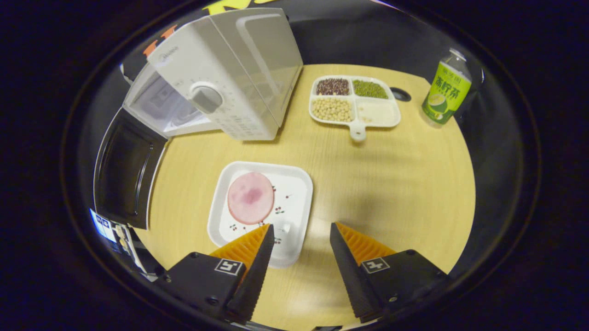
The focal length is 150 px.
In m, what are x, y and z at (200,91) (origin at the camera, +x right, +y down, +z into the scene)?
(-0.104, -0.096, 0.114)

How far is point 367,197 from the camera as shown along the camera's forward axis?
17.6cm

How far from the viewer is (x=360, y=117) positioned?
21.8cm

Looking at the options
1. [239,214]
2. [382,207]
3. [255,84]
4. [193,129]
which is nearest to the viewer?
[255,84]

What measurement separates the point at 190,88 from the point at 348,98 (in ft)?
0.832

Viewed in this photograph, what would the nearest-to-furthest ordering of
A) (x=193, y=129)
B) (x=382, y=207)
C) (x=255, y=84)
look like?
(x=255, y=84)
(x=382, y=207)
(x=193, y=129)

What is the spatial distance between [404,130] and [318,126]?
0.517ft

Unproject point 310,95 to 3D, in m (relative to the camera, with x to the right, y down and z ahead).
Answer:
(0.027, -0.157, 0.245)

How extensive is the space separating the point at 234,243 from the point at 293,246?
0.316 feet

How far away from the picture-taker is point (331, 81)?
264mm

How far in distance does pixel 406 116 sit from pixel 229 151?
0.349m

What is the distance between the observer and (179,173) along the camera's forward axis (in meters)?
0.279

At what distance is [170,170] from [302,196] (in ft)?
1.236

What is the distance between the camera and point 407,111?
0.699 feet

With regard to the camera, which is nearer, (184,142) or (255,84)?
(255,84)

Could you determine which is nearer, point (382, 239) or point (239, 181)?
point (382, 239)

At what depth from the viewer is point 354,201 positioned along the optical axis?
0.586 feet

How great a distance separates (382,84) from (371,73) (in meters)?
0.100

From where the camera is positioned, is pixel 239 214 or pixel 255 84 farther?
pixel 239 214

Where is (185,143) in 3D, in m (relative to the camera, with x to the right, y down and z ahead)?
(-0.304, -0.079, 0.317)

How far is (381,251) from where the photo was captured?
0.079 meters

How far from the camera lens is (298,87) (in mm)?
289

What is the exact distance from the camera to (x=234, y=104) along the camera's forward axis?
0.141m
